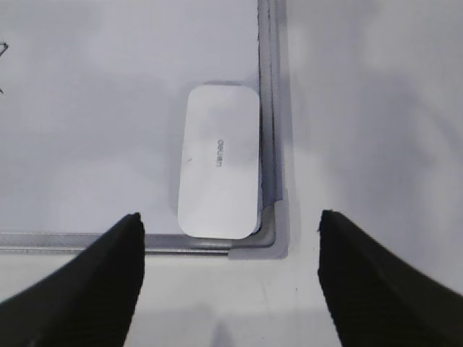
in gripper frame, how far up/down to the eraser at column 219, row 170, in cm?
For the arm to point straight at the eraser at column 219, row 170, its up/down shift in the gripper's frame is 4.8 centimetres down.
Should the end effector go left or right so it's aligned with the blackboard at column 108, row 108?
The blackboard at column 108, row 108? left.
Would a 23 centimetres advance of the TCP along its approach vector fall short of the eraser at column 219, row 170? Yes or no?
no
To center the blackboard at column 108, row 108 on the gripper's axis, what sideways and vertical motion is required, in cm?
Go 10.9 centimetres to the left and 2.1 centimetres down.
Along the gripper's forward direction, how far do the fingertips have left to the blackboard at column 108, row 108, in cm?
Something like 22.7 centimetres.
